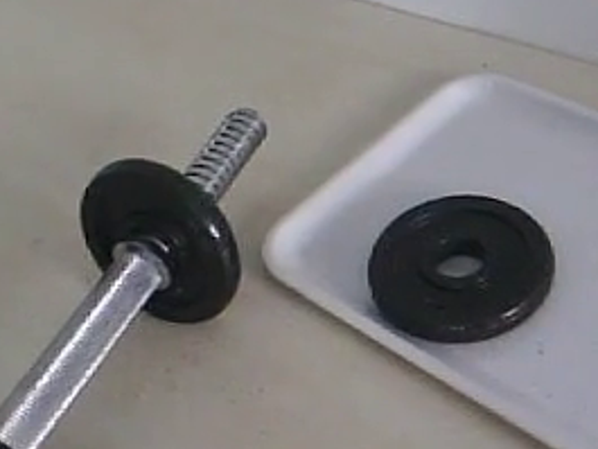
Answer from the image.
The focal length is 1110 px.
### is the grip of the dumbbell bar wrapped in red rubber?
no, it's bare silver metal

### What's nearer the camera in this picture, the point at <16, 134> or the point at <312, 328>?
The point at <312, 328>

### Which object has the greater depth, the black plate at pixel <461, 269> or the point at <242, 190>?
The point at <242, 190>

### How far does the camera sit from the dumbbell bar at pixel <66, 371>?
19.5 inches

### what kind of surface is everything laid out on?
It's a plain beige, light-coloured flat surface.

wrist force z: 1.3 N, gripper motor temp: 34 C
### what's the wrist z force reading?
1.3 N

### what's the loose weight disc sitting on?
the white tray

